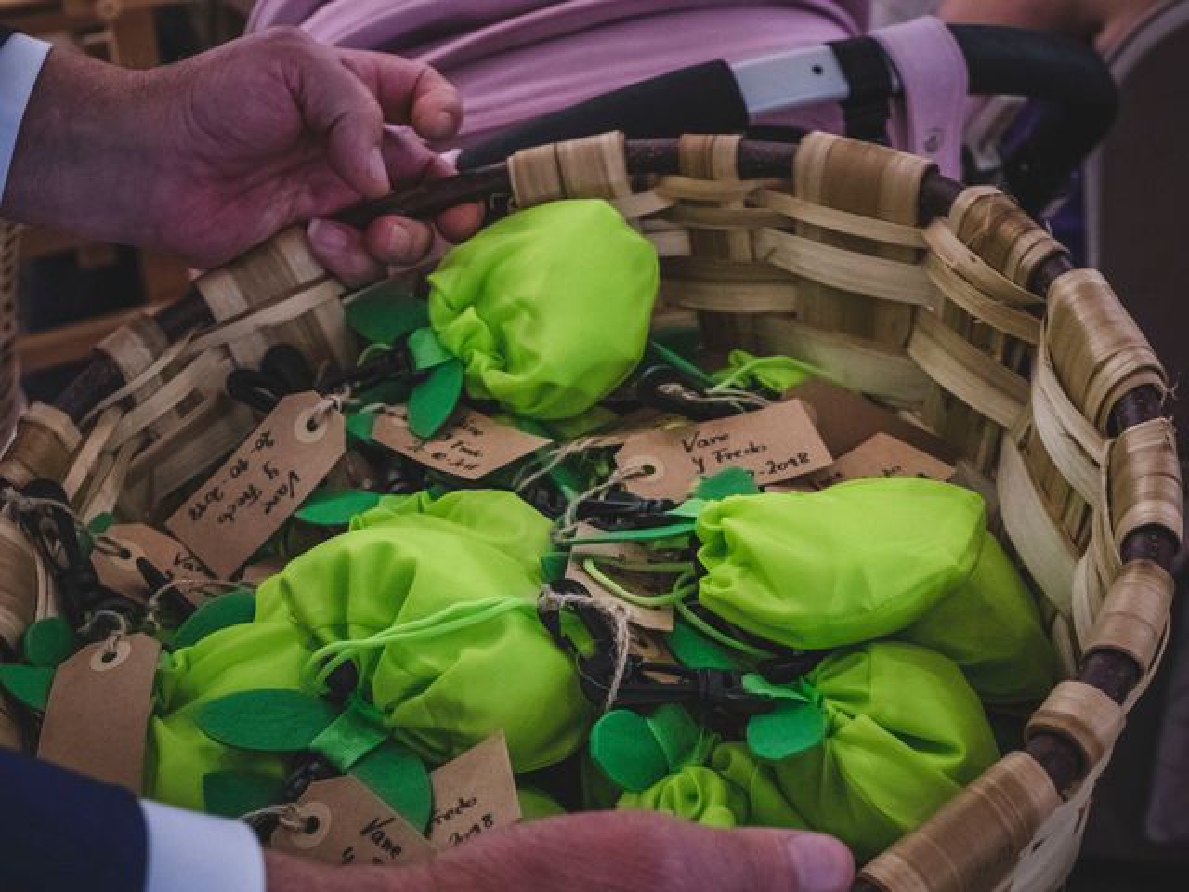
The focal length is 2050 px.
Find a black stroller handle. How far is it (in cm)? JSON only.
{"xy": [989, 75], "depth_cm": 89.9}
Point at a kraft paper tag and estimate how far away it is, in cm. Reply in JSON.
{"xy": [725, 448], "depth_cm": 79.4}
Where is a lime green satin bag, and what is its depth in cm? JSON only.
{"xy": [857, 757], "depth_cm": 66.1}
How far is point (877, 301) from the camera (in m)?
0.83
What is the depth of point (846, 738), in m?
0.67
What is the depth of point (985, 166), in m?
0.99
